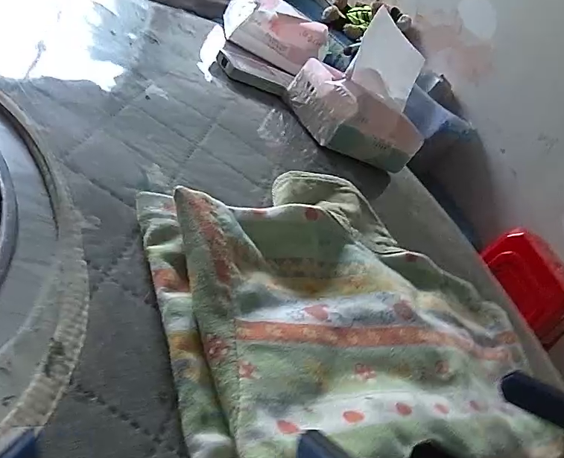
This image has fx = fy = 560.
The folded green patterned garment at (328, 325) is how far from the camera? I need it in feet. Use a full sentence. Along the camera's viewing axis, the folded green patterned garment at (328, 325) is 0.9 feet out.
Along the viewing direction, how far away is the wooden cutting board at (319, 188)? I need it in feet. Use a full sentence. The camera can't see the wooden cutting board from here.
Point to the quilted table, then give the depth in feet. (106, 317), 0.7 feet
